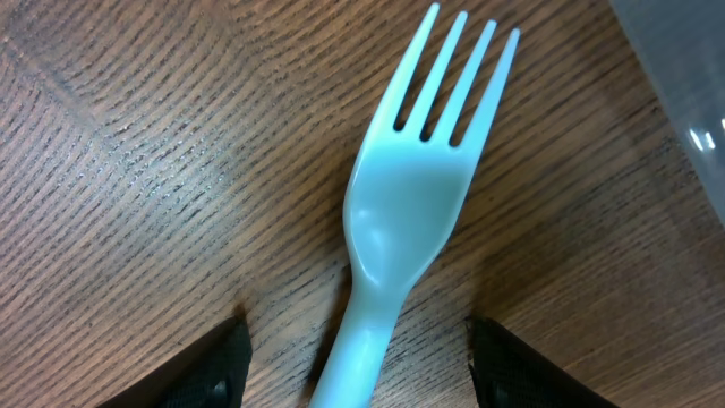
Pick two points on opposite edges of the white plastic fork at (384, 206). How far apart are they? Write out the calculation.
True span: about 2.6 cm
Edges: (347, 193), (451, 231)
Span in pixels = sqrt((451 - 347)^2 + (231 - 193)^2) = 111 px
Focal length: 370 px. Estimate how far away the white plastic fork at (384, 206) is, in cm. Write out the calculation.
Distance from the camera = focal length * true span / span in pixels = 370 * 2.6 / 111 = 8.7 cm
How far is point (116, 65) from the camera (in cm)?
7.5
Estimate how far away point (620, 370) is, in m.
0.105
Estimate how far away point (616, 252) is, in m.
0.092
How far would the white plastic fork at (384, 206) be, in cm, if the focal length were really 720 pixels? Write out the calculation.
Distance from the camera = focal length * true span / span in pixels = 720 * 2.6 / 111 = 16.9 cm
